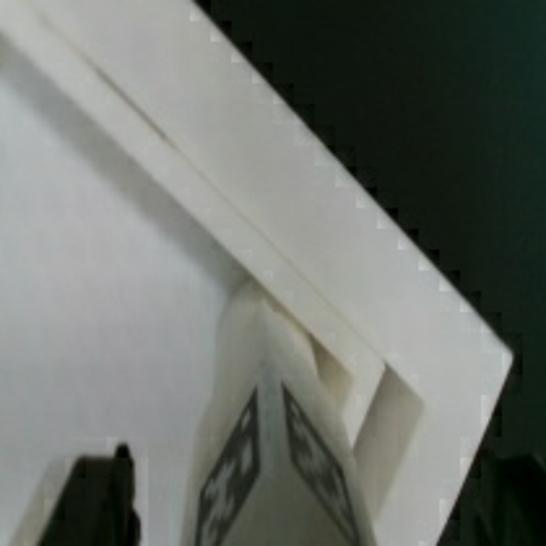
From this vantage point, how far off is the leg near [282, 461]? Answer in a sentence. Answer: The leg near [282, 461] sits about 73 mm away.
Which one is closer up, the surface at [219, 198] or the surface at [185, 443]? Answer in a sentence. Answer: It's the surface at [219, 198].
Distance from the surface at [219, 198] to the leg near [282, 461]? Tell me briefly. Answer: Just about 49 mm.
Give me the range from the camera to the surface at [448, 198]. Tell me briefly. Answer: Somewhere near 141 mm.
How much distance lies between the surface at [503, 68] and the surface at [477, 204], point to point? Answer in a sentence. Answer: It comes to 26 mm.
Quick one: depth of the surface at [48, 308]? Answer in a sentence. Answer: Its depth is about 138 mm.
